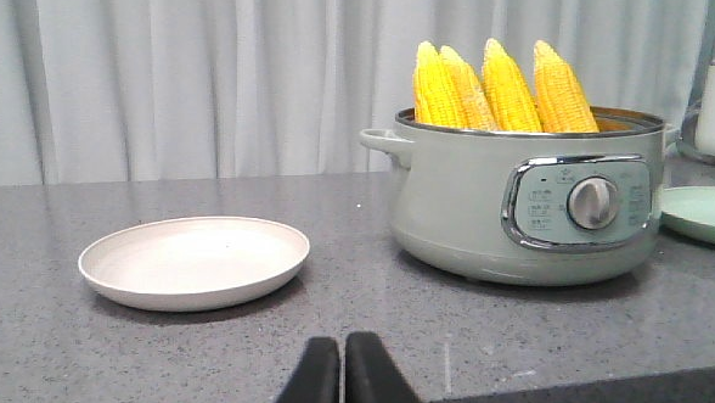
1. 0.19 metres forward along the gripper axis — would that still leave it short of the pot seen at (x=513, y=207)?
Yes.
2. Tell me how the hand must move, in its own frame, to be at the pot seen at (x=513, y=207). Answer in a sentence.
In the tool frame, the offset from the fingertips to the pot seen at (x=513, y=207) is 0.138 metres to the right, 0.086 metres down and 0.330 metres forward.
